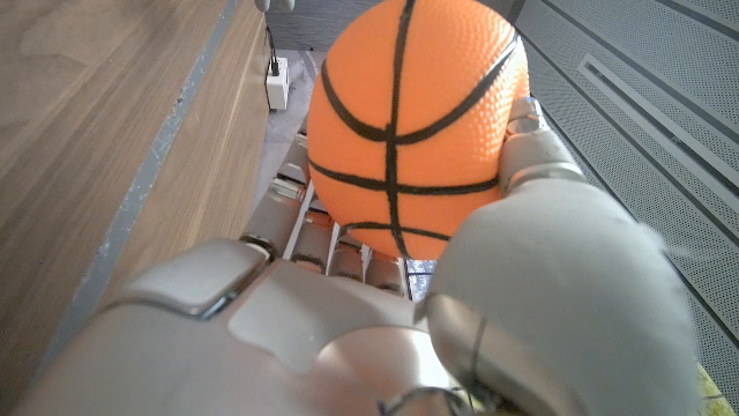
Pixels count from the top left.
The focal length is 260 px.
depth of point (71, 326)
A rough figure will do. 0.15 m
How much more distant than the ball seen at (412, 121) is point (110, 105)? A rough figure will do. 0.09 m
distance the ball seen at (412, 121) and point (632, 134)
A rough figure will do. 1.53 m
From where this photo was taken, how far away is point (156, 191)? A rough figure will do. 0.23 m
